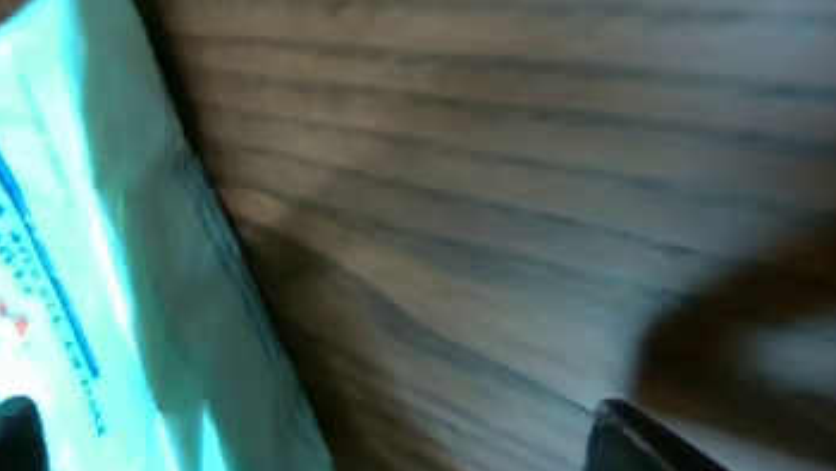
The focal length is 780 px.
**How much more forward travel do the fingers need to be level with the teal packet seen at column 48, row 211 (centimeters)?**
3.2 centimeters

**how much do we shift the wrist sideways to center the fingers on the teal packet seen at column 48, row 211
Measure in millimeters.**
left by 40 millimeters

